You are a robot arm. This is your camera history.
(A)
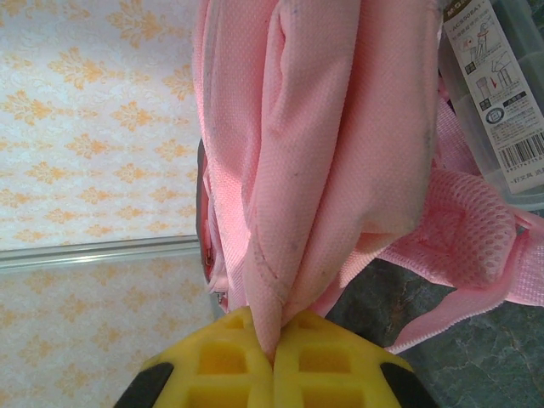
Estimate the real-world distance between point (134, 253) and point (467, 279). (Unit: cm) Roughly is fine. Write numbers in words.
Eighty-one centimetres
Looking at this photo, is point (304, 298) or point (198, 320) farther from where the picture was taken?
Point (198, 320)
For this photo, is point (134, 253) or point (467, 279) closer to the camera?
Point (467, 279)
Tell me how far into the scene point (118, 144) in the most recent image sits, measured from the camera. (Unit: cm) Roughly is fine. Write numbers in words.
Fifty-one centimetres
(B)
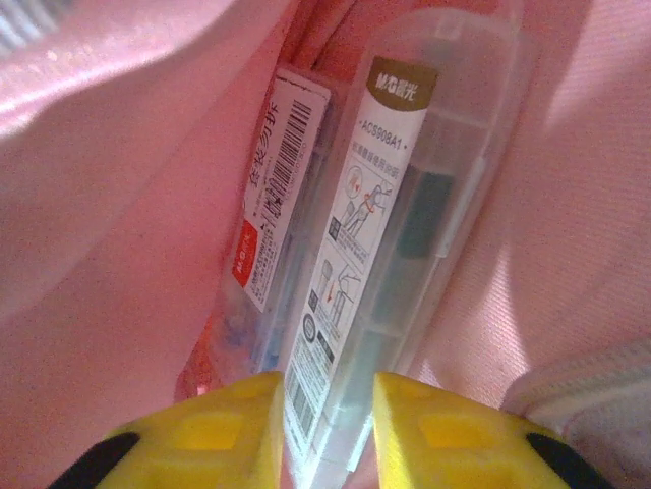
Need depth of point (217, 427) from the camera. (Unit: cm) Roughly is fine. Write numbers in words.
Seven centimetres
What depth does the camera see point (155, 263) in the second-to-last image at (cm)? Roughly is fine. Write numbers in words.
Eighty-two centimetres
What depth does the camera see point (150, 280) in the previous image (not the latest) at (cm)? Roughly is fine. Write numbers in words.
Eighty centimetres
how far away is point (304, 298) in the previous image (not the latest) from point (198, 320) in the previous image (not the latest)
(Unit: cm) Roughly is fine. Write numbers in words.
Seventy-nine centimetres
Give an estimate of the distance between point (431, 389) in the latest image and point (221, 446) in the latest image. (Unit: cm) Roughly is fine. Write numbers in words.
Four centimetres
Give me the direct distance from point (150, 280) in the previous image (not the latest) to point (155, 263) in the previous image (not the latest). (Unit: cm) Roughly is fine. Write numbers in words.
Four centimetres
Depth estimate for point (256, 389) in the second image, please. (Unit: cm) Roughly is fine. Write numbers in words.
Eight centimetres
